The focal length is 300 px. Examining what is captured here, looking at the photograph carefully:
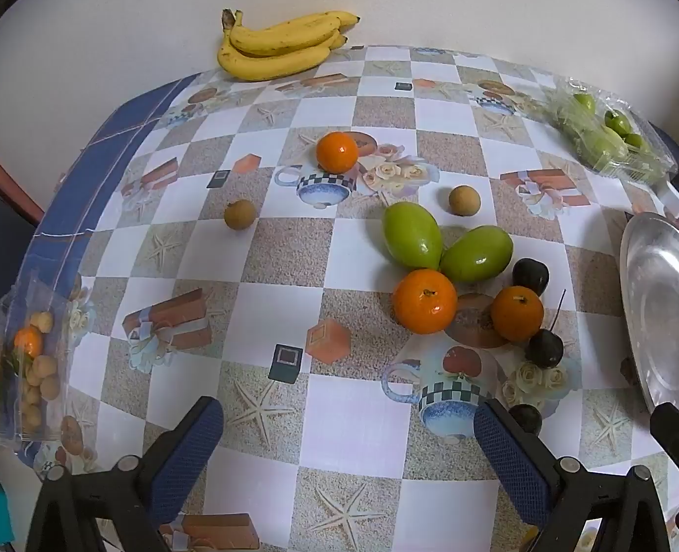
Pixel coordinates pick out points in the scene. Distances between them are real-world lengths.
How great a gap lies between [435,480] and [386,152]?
27.0 centimetres

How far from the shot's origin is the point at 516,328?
0.162m

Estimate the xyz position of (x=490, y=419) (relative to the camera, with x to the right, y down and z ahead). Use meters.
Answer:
(0.052, 0.048, 0.086)

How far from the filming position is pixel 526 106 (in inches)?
11.48

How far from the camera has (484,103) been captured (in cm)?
29.4

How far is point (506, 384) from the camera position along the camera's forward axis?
0.168m

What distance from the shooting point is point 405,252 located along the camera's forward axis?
0.190 m

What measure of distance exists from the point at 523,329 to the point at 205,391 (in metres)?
0.218

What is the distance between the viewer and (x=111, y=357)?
0.691ft

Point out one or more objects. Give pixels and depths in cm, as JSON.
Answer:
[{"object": "patterned tablecloth", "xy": [262, 255], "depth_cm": 23.3}]

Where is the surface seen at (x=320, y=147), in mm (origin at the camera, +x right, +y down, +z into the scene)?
(-16, -109, 238)

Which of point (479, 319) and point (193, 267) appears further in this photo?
point (193, 267)

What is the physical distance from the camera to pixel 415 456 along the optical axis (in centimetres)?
15.6

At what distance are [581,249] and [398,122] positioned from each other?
0.218 m

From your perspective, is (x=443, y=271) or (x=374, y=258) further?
(x=374, y=258)

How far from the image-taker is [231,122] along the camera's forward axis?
0.324m

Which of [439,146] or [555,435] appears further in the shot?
[439,146]

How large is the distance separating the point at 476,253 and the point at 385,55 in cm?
37.4
